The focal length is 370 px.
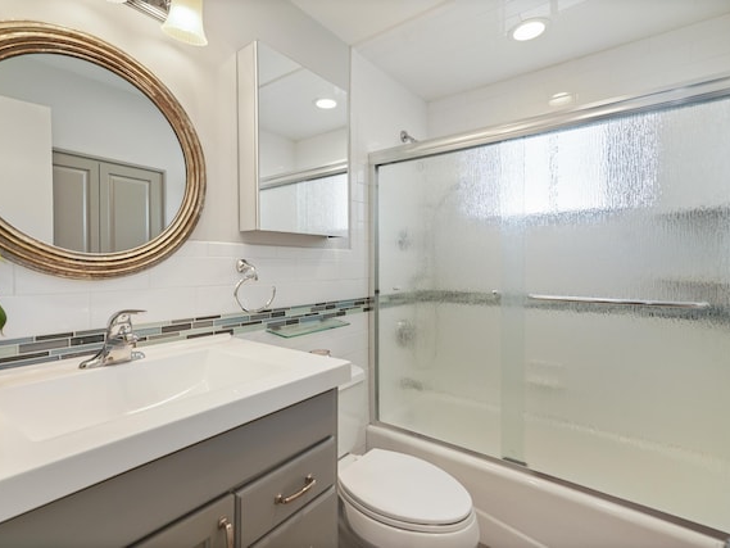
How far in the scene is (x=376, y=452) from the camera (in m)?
1.47

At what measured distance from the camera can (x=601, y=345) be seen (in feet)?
4.96

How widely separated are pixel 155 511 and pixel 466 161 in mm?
1683

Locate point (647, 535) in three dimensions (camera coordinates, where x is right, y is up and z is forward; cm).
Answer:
(93, -87, 126)

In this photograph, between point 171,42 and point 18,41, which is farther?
point 171,42

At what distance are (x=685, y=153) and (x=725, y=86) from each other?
0.21m

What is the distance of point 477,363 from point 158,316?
1.38 m

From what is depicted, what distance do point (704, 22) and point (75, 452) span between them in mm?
2683

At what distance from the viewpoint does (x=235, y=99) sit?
4.24 ft

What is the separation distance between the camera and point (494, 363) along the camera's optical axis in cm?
172

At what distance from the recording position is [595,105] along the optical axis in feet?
4.59

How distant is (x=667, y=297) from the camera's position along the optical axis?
4.43 ft

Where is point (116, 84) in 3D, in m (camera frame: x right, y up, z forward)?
(-0.68, 0.52, 0.99)

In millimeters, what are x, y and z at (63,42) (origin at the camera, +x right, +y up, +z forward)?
(-753, 576, 898)

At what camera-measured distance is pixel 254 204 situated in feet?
4.12

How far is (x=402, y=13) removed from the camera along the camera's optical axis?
1637 mm

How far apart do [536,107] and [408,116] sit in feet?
2.40

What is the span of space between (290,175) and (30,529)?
3.96 ft

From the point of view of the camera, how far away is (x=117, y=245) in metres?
0.98

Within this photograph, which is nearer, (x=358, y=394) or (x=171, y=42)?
(x=171, y=42)

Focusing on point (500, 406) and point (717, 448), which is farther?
point (500, 406)

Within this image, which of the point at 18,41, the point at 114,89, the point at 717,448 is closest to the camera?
the point at 18,41

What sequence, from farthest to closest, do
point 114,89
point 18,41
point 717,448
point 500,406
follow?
point 500,406
point 717,448
point 114,89
point 18,41
